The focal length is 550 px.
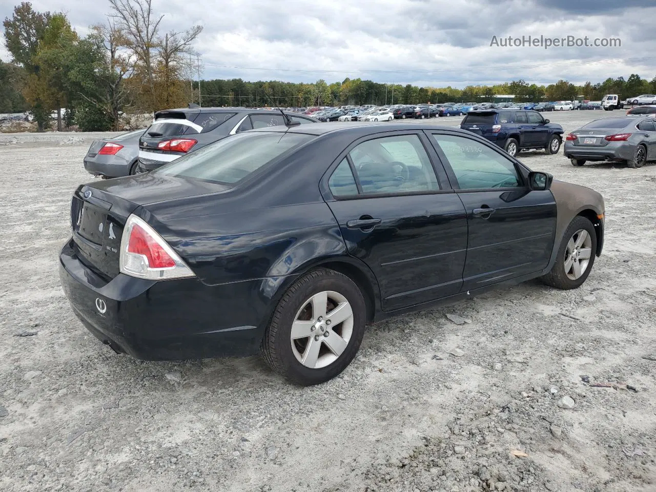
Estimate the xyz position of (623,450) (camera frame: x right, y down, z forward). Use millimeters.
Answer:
(1532, 1060, 2832)

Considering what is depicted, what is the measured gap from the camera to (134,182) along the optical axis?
3.69m

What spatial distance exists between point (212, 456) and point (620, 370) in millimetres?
2724

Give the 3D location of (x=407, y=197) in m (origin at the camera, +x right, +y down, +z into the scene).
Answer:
(0.55, -0.33, 3.78)

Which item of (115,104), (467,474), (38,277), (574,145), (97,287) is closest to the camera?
(467,474)

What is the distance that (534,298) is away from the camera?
506 centimetres

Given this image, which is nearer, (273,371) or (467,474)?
(467,474)

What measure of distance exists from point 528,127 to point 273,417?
17422 millimetres

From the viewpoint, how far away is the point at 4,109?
62.7m

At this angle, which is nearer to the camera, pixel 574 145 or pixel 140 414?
pixel 140 414

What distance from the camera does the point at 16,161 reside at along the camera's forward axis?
57.7 feet

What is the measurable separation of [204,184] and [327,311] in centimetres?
113

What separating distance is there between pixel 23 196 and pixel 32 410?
8662 millimetres

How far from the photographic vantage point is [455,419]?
3.10 m

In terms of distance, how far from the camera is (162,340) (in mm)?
2941

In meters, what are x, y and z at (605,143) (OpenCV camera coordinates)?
(7.45, -2.76, 14.72)

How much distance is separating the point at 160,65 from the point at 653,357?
164 feet

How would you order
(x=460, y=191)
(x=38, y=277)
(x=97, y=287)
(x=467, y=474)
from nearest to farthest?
(x=467, y=474)
(x=97, y=287)
(x=460, y=191)
(x=38, y=277)

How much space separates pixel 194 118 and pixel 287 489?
7.54 meters

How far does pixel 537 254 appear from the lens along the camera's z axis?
4.72 meters

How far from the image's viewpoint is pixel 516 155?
19.2 meters

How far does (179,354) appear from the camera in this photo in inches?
119

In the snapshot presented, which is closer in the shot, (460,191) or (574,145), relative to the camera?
(460,191)
